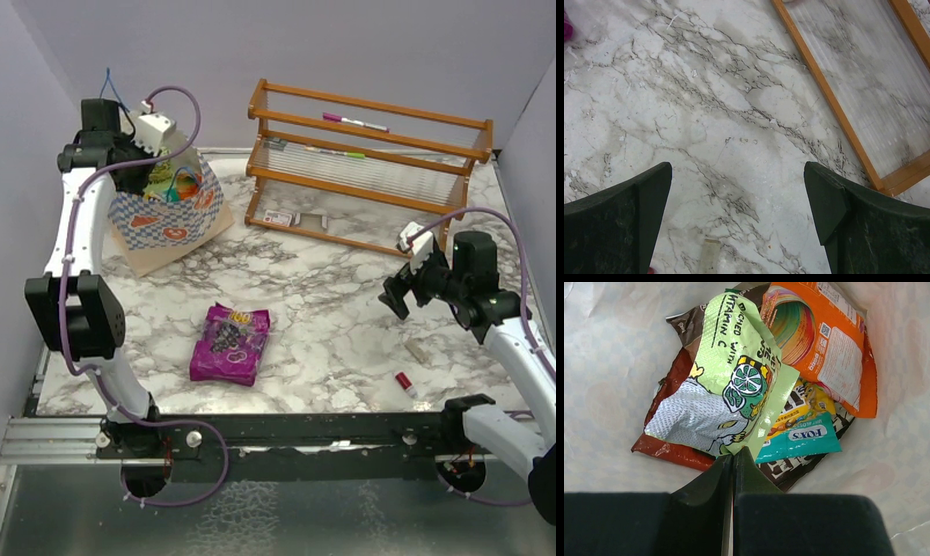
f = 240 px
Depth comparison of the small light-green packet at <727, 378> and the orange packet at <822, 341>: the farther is the orange packet.
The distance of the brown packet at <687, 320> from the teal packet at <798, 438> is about 0.19 m.
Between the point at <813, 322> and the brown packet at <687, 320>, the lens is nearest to the point at <813, 322>.
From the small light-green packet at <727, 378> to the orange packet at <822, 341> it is 0.14 m.
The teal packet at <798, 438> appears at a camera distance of 0.26 m.
